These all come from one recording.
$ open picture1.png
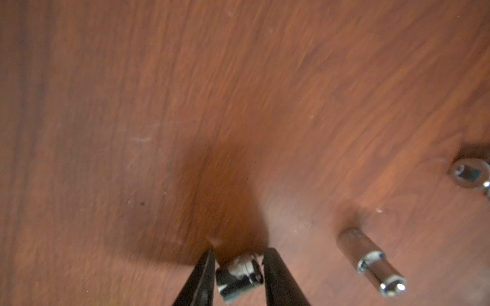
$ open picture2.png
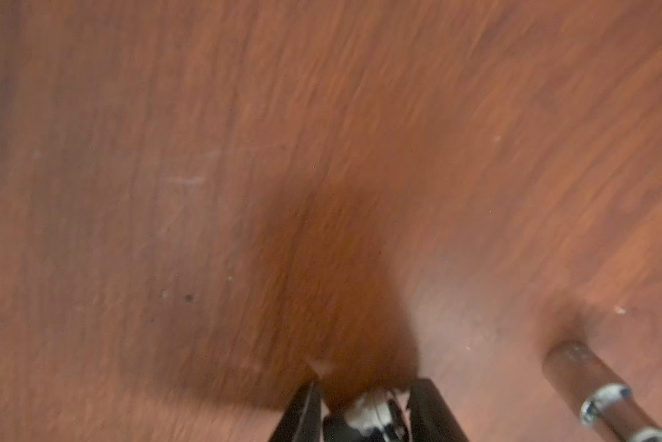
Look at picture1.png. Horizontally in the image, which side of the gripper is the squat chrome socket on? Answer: Right.
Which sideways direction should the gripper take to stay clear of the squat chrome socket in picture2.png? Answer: Left.
